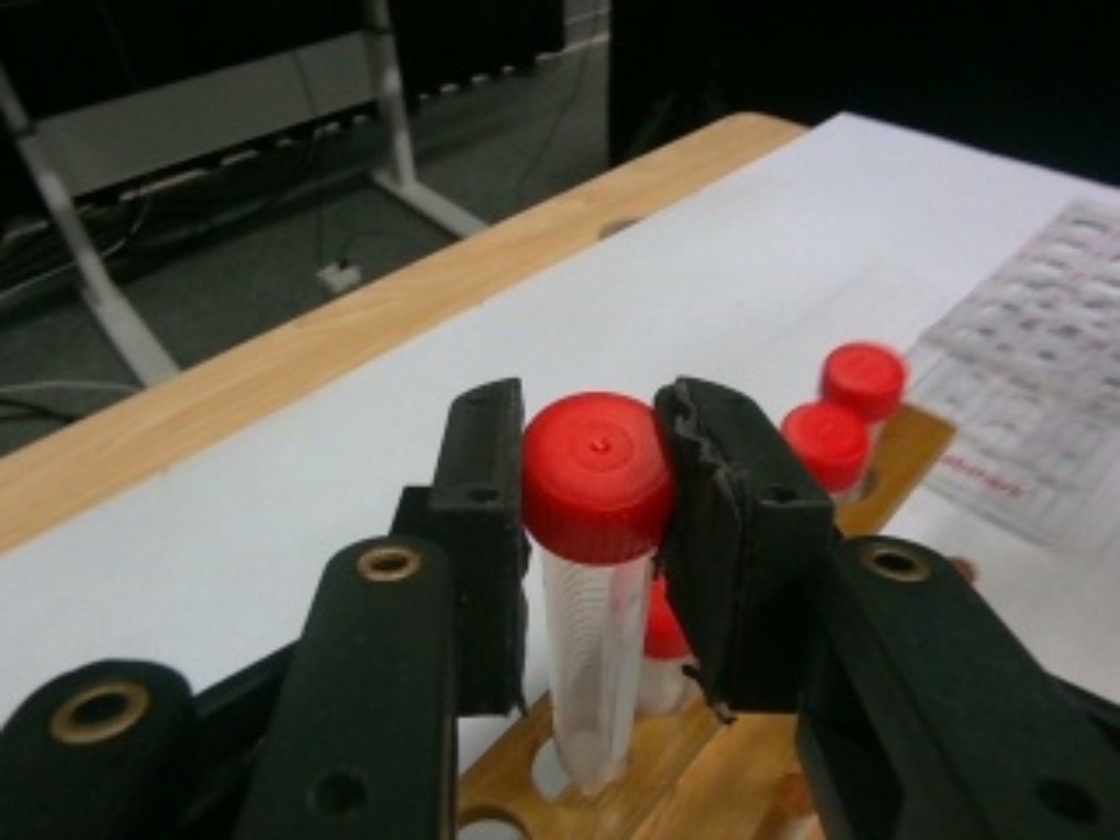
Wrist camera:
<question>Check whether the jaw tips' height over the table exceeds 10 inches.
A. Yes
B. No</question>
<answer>B</answer>
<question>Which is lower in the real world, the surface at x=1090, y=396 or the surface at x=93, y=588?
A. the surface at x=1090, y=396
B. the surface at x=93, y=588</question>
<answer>B</answer>
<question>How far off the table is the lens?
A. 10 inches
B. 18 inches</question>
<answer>A</answer>
